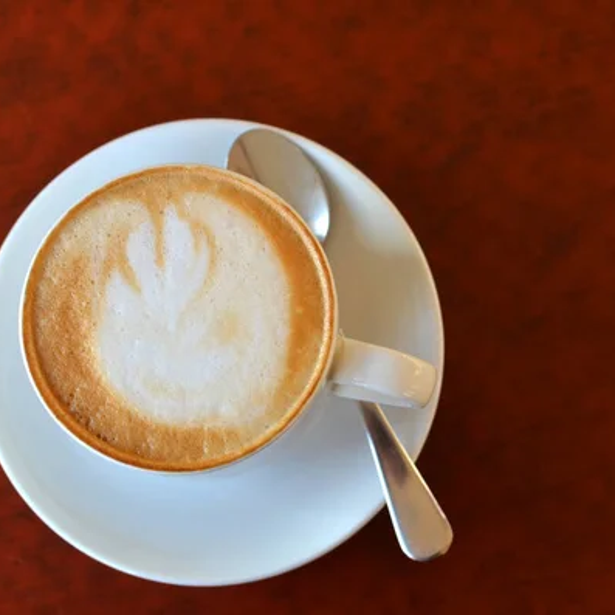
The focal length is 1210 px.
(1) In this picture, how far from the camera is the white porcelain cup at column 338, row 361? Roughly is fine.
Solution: Roughly 359mm.
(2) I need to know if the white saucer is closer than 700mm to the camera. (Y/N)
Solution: Y.
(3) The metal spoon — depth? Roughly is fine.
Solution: Roughly 375mm.
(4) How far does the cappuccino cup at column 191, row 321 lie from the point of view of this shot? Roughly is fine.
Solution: Roughly 363mm.
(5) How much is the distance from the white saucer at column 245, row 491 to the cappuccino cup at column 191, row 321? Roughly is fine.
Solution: Roughly 59mm.
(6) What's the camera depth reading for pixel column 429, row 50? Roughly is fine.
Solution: Roughly 438mm.
